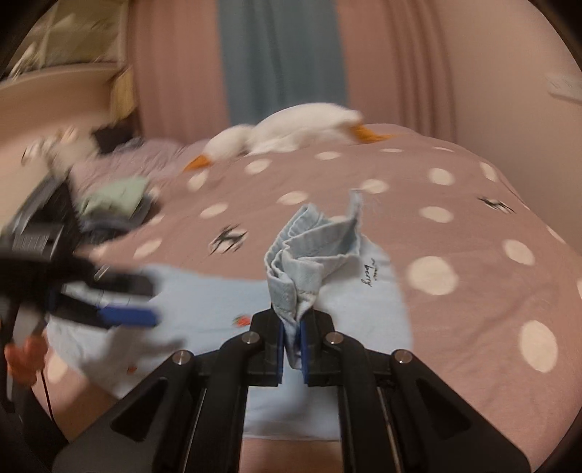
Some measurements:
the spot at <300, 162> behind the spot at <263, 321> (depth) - 50 cm
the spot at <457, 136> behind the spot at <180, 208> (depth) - 43 cm
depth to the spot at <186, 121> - 130 cm
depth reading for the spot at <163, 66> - 106 cm
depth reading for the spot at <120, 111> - 116 cm
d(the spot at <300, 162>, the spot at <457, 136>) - 121 cm
